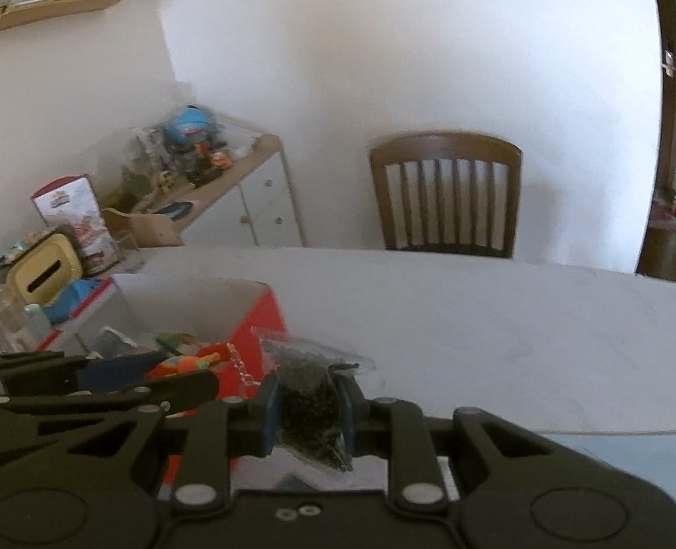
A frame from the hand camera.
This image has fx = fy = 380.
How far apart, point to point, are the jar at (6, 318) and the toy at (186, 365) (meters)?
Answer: around 0.423m
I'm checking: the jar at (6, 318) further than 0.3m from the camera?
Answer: yes
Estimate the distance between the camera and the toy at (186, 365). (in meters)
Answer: around 0.185m
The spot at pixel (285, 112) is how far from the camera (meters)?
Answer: around 1.181m
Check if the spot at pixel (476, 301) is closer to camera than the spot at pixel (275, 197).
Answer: yes
